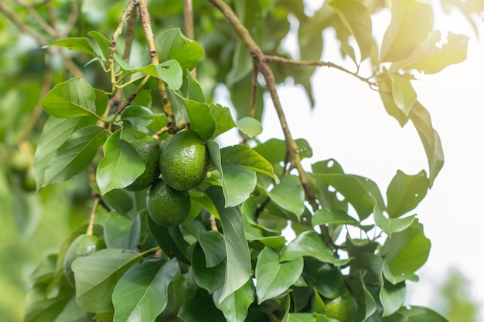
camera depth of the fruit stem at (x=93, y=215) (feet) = 5
